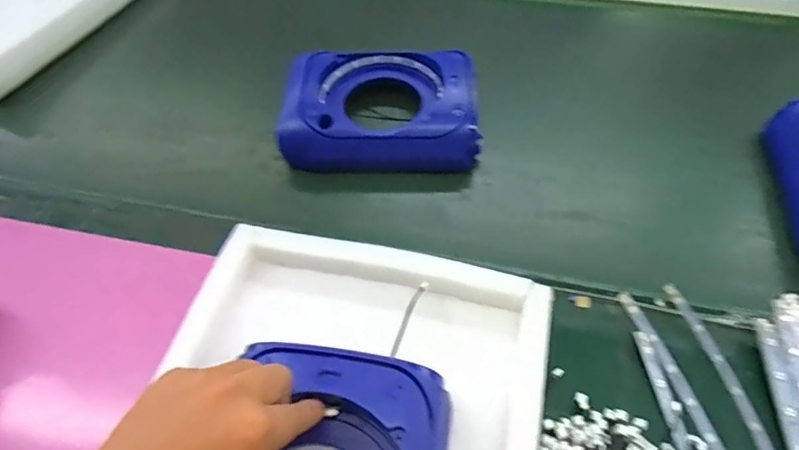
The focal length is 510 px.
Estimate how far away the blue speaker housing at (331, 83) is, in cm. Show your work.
Edge pixels: (278, 116), (477, 113)
Actual size ~ 23.9 cm
Size in the image = sqrt((477 - 278)**2 + (116 - 113)**2) = 199 px
Distance = focal length * actual size / size in the image = 510 * 23.9 / 199 = 61.3 cm
